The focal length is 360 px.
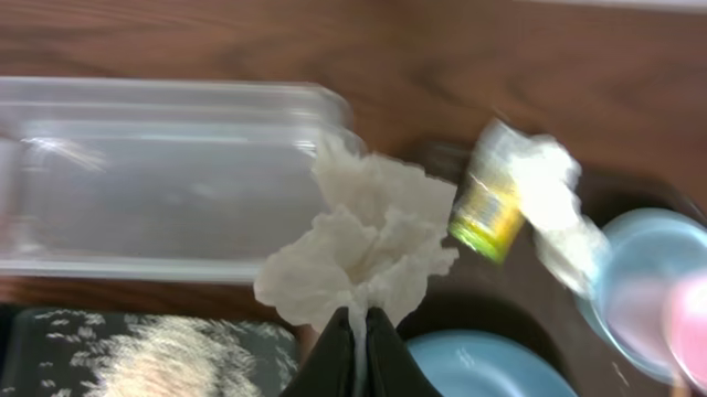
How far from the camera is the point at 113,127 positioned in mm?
353

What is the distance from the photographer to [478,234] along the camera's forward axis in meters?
0.304

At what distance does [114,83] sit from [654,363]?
53.6 centimetres

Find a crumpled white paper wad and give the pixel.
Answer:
(370,236)

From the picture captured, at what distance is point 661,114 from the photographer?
350mm

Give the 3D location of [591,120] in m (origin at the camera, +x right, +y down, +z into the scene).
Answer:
(0.232, -0.078, 0.350)

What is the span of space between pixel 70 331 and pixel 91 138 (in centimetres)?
18.2

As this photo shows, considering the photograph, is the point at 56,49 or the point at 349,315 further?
the point at 56,49

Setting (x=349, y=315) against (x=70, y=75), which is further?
(x=70, y=75)

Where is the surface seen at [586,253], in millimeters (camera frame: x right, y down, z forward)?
(180, 42, 279)

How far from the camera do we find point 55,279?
1.075 ft

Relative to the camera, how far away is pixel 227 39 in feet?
1.224

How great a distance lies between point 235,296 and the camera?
32.5 centimetres

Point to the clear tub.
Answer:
(156,178)

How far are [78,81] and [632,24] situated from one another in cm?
57.2

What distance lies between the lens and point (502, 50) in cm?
36.5

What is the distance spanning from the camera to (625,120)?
349mm

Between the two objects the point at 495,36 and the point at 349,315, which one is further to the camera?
the point at 495,36

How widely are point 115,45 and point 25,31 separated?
9.6 cm
